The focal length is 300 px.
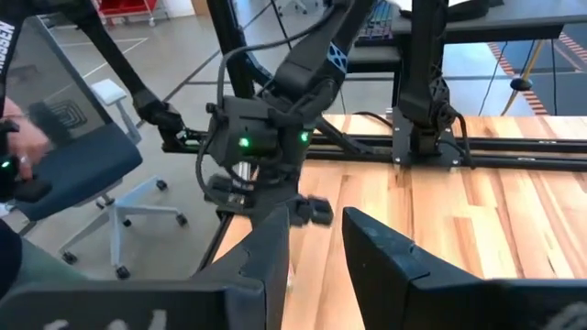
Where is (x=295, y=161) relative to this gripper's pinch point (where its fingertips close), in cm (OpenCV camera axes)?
(-0.4, -2.6, 27.1)

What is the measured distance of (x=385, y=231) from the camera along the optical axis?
84 mm

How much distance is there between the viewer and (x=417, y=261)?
66 millimetres

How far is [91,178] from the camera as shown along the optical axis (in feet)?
4.20

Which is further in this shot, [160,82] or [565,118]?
[160,82]

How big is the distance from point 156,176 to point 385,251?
219.5 centimetres

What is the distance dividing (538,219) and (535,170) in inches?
5.06

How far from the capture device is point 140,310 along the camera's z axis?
3.6cm

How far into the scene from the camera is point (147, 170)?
2.15m

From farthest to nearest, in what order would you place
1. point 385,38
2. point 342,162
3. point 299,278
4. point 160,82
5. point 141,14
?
point 141,14, point 160,82, point 385,38, point 342,162, point 299,278

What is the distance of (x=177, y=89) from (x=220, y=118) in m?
3.15

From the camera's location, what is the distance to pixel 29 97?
134.8 cm

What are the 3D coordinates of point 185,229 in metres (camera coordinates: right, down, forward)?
(-0.595, 0.353, 1.684)

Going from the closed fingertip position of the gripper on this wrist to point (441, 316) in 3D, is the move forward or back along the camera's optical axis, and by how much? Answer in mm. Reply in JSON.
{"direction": "back", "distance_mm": 60}

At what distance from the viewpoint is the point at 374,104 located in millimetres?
2367

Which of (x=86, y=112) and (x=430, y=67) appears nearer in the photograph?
(x=430, y=67)

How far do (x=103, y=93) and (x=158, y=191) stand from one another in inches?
31.56

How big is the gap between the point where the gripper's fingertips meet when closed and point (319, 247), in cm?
42.1

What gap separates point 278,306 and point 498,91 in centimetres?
267.4

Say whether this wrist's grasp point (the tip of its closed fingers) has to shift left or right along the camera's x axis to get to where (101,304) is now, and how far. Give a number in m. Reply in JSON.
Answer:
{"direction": "left", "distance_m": 0.033}

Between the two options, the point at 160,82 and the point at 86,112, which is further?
the point at 160,82

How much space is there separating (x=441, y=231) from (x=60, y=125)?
1708mm

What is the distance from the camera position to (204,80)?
3.31m

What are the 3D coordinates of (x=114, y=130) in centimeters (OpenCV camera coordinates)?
(-91.1, -18.9, 152.7)

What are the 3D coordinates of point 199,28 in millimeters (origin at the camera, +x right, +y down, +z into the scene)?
(-1466, -2219, 4755)

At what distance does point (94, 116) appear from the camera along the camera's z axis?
5.007 feet

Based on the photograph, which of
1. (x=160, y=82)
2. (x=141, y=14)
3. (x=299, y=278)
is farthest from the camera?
(x=141, y=14)
